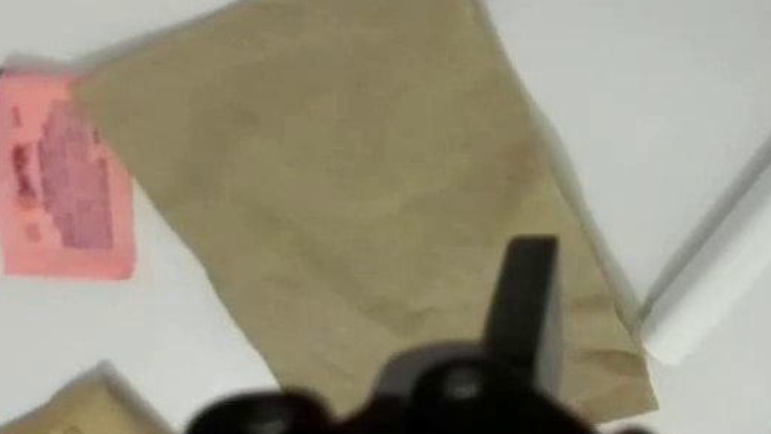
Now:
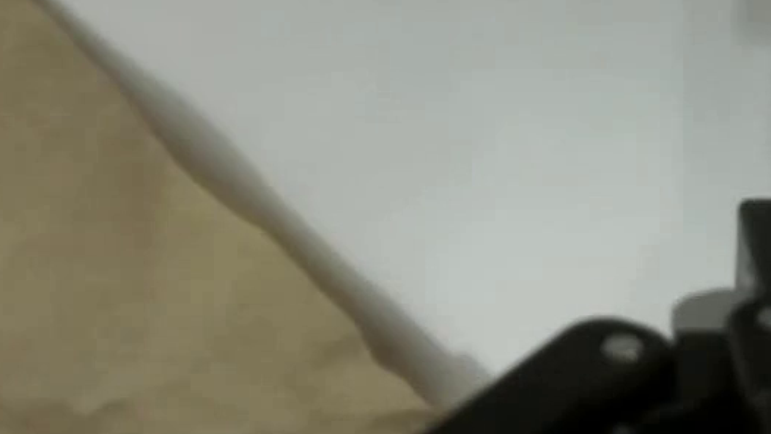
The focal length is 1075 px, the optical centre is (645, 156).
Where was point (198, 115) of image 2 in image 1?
[564, 143]
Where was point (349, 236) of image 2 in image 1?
[621, 234]
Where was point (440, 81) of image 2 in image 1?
[710, 154]
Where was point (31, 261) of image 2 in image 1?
[427, 208]
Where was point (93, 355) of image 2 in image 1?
[437, 275]
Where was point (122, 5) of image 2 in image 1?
[549, 71]
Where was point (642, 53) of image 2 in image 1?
out of view
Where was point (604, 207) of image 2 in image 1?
out of view
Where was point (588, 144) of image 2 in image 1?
out of view
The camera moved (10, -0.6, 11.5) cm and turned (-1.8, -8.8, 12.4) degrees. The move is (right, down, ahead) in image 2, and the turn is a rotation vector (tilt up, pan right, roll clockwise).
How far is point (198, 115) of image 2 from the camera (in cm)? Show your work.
Match in image 1: (564, 143)
Lens distortion: small
Corrected for the turn = (564, 143) rotated by (1.8, 8.8, -12.4) degrees = (724, 109)
Parallax in x = 724 − 198 = 526 px
Pixels from centre = 724 − 645 = 79 px
Depth = (focal length × move right − pixels from centre × move ahead) ÷ parallax = (1075 × 10 − 79 × 11.5) ÷ 526 = (10750 − 908.5) ÷ 526 = 9841.5 ÷ 526 = 18.7 cm
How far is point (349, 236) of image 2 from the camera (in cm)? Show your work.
Match in image 1: (621, 234)
Lens distortion: small
Corrected for the turn = (621, 234) rotated by (1.8, 8.8, -12.4) degrees = (799, 186)
Parallax in x = 799 − 349 = 450 px
Pixels from centre = 799 − 645 = 154 px
Depth = (focal length × move right − pixels from centre × move ahead) ÷ parallax = (1075 × 10 − 154 × 11.5) ÷ 450 = (10750 − 1771) ÷ 450 = 8979 ÷ 450 = 20.0 cm
